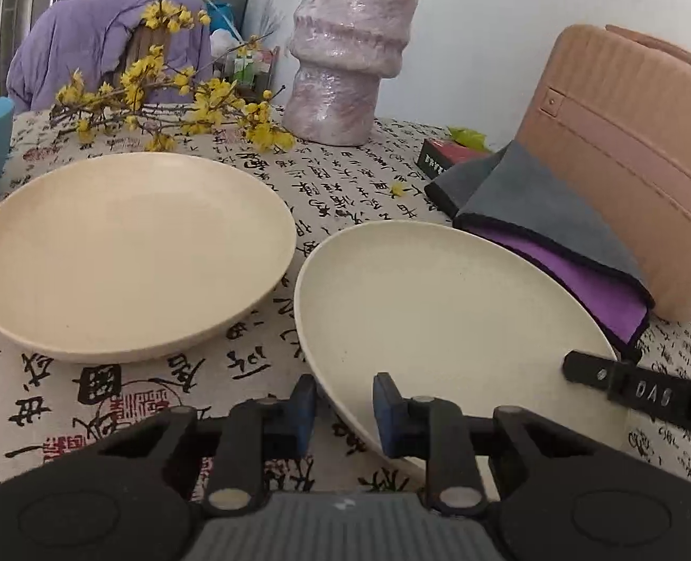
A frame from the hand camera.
Of the two, the spot at (640,476) and the wrapped lilac vase, which is closest to the camera? Answer in JSON.
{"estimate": "spot at (640,476)"}
What's the distance from my viewpoint to the spot at (520,193) (millimeters)? Answer in JSON.
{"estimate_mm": 310}
depth check: the spot at (183,432) vs the spot at (243,386), which is farther
Answer in JSON.
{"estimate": "spot at (243,386)"}
What distance is the cream plate near (449,321) from the camera at (millimeters)? Answer in JSON.
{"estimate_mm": 224}
